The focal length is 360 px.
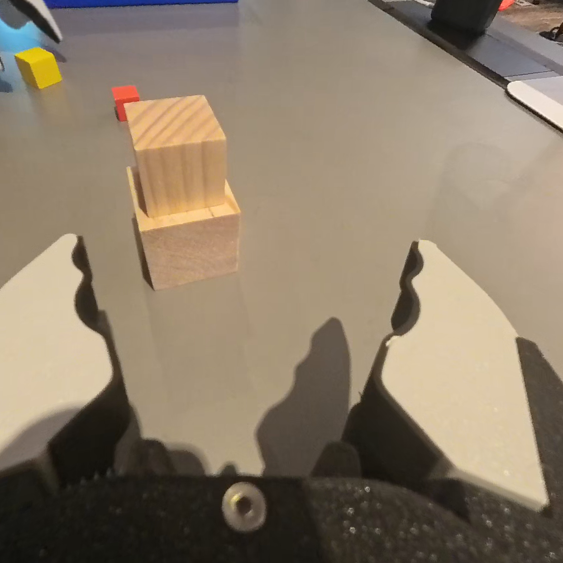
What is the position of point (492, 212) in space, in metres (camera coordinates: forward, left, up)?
(0.285, -0.155, 0.055)

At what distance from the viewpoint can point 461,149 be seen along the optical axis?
0.331 meters

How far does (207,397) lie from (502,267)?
0.204 m

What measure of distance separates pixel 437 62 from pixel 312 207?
0.318m

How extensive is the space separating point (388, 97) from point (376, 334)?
0.279 m

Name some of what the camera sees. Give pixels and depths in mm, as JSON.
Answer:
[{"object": "grey table", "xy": [353, 159], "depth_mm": 304}]

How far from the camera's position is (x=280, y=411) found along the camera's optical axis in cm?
17.8

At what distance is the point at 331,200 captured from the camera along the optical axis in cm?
27.1

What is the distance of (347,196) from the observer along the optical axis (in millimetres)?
276

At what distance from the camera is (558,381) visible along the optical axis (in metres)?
0.080

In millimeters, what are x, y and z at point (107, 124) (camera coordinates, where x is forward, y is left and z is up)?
(293, 151, 138)

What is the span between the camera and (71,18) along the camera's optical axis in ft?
1.347

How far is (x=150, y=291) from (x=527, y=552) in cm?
18.8

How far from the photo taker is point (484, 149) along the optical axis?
335 mm

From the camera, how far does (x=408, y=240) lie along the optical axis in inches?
10.12
